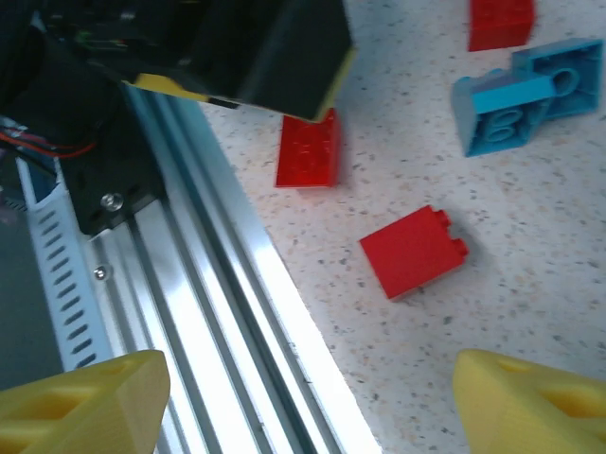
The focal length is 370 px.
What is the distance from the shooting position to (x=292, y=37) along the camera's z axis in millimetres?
121

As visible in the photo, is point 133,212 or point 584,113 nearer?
point 584,113

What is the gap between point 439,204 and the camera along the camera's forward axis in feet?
0.667

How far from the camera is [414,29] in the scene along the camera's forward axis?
233mm

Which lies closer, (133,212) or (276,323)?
(276,323)

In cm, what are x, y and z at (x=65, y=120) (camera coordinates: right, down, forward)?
(-16.4, -7.6, 25.3)

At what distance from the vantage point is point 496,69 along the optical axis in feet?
0.655

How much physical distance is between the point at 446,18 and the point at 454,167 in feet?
0.328

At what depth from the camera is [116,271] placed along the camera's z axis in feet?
0.842

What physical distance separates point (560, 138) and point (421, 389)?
14.9 centimetres

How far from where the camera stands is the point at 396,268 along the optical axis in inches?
6.75

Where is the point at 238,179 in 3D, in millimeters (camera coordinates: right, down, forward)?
(-44, -34, 247)

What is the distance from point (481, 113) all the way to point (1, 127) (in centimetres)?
34.3

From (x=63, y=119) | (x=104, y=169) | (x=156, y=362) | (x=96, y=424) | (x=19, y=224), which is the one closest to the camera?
(x=96, y=424)

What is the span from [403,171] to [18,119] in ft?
0.813

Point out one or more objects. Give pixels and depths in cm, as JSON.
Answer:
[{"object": "ribbed metal rail", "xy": [218, 313], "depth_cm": 22.8}]

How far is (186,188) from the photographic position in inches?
10.16

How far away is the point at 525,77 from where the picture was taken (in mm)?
165
